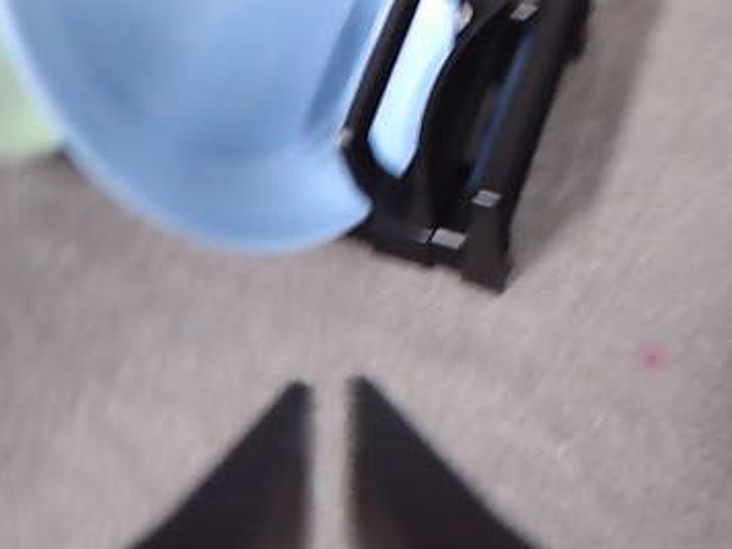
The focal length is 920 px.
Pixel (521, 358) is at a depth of 33.4 cm.
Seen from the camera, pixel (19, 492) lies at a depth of 34.0 cm.
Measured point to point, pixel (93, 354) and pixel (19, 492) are 5.4 cm apart.
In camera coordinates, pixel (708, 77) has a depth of 36.1 cm.
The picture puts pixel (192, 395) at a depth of 34.5 cm.
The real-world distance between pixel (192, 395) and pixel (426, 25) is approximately 16.8 cm.
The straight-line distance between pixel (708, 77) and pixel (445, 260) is 12.9 cm.
